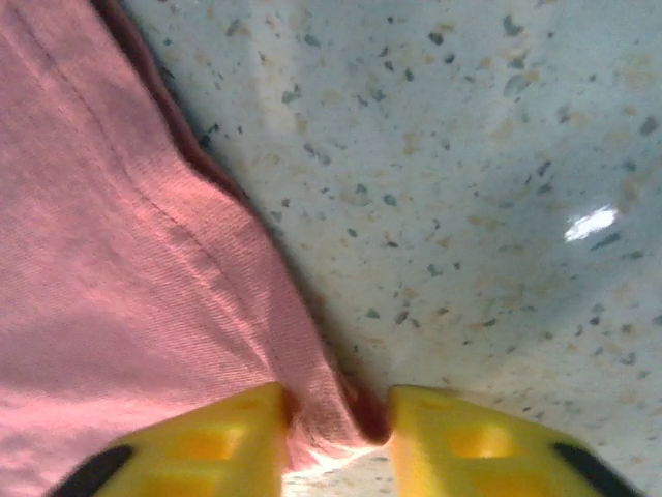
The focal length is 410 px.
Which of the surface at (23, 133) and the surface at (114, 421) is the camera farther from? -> The farther one is the surface at (114, 421).
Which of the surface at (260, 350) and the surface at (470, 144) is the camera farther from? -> The farther one is the surface at (260, 350).
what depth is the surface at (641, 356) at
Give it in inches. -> About 2.8 in from the camera.
